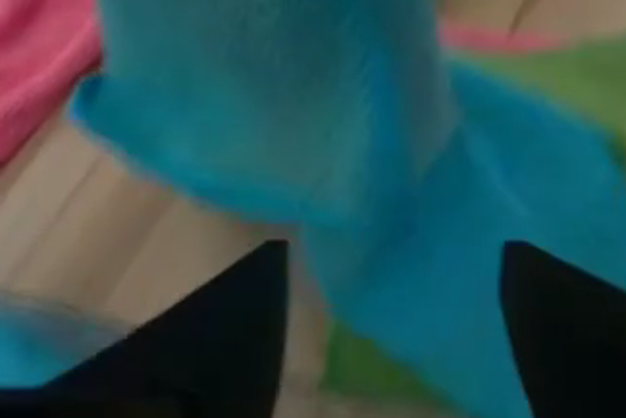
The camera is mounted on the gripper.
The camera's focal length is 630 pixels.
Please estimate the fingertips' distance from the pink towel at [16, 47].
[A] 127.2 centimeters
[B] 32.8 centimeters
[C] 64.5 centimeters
B

